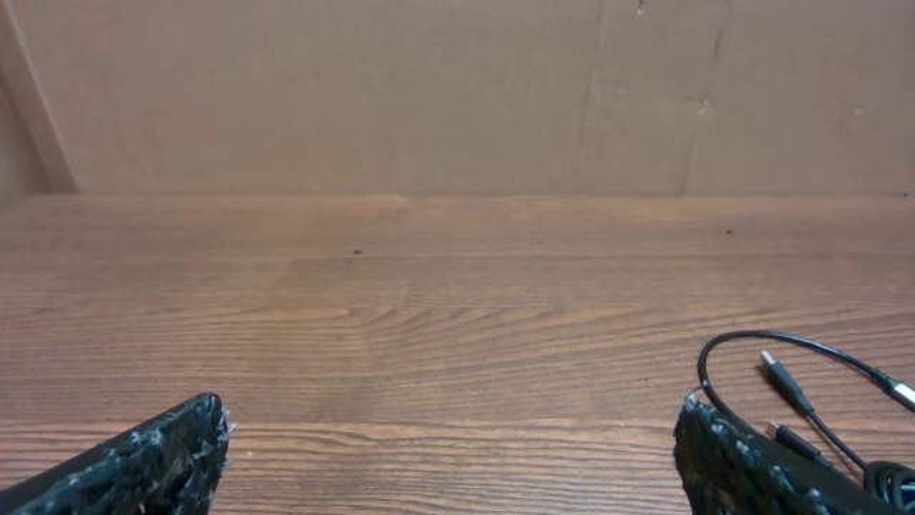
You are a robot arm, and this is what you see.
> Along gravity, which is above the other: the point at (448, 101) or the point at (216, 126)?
The point at (448, 101) is higher.
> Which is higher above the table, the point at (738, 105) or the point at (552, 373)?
It's the point at (738, 105).
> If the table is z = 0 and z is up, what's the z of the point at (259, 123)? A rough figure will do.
Its height is 9 centimetres.
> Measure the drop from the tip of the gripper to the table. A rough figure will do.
The drop is 17 centimetres.
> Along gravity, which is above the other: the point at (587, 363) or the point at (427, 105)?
It's the point at (427, 105).
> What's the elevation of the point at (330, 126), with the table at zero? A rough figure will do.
Its height is 9 centimetres.
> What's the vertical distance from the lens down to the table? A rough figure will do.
It's 24 centimetres up.
